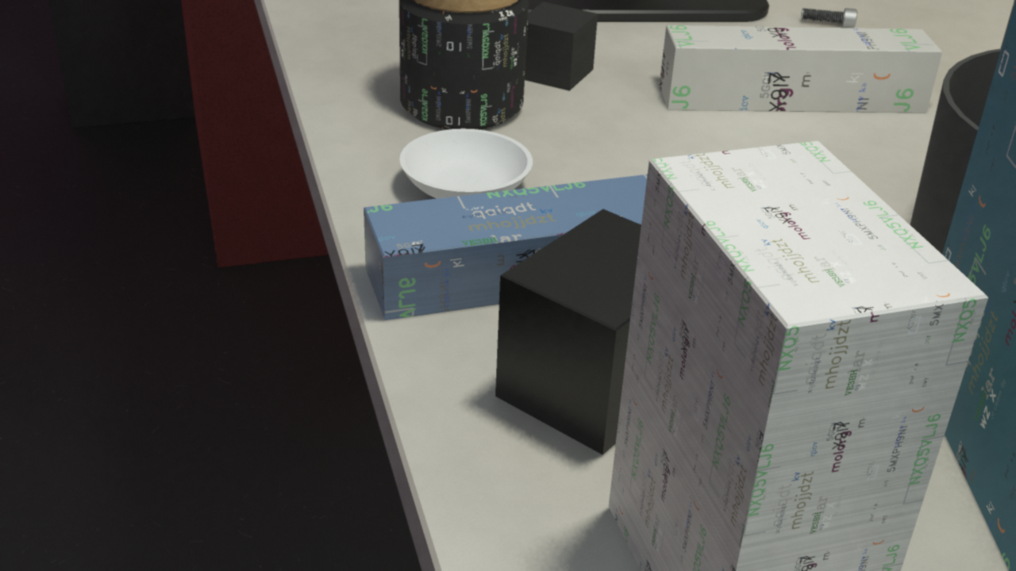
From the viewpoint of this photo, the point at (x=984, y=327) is twenty inches away.
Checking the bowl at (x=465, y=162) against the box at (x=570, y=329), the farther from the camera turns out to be the bowl.
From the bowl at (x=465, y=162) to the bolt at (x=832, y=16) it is fifteen inches.
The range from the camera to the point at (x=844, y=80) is thirty-two inches.
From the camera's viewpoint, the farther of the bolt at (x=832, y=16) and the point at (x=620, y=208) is the bolt at (x=832, y=16).
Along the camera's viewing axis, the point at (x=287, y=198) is eighty-seven inches out.
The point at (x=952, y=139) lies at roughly twenty-four inches from the camera.
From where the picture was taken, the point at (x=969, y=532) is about nineteen inches away.
